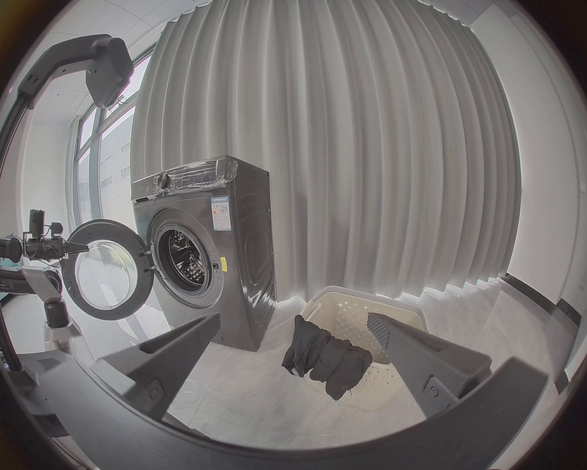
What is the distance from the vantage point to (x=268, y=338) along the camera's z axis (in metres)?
0.734

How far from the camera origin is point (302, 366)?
1.128 ft

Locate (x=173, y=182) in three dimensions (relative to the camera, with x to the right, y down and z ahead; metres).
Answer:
(-0.437, -0.191, 0.478)

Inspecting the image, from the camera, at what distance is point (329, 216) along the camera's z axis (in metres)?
0.924

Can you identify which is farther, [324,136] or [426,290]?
[426,290]

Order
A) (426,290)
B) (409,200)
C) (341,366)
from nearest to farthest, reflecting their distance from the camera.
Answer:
(341,366), (409,200), (426,290)

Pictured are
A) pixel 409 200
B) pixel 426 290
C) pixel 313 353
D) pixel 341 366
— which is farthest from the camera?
pixel 426 290

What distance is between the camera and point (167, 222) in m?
0.541

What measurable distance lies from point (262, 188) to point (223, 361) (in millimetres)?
851

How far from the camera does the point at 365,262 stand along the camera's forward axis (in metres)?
0.920

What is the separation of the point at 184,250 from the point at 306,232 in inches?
29.58

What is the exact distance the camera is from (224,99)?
813 mm

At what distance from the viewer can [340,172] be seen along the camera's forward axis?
0.820m

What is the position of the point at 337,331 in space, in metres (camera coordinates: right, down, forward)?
(0.199, 0.432, 0.628)

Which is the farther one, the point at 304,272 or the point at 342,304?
the point at 304,272

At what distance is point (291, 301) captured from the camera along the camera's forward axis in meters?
1.050

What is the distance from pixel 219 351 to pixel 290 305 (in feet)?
1.703

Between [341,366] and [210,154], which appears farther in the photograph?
[210,154]

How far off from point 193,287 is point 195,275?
0.215 m

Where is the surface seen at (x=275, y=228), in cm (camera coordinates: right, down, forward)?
(-10.3, -3.6, 88.8)

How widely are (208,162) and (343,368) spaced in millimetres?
700

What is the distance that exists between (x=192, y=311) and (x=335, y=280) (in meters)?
0.839

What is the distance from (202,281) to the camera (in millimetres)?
800
